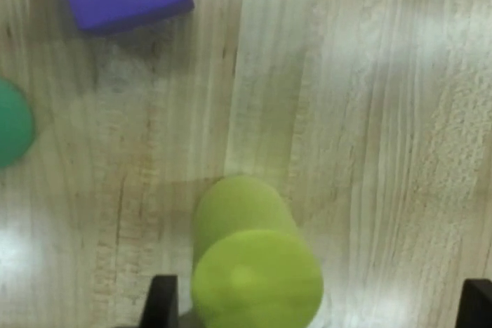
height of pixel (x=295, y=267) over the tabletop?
78 mm
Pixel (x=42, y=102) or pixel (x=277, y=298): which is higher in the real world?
Pixel (x=277, y=298)
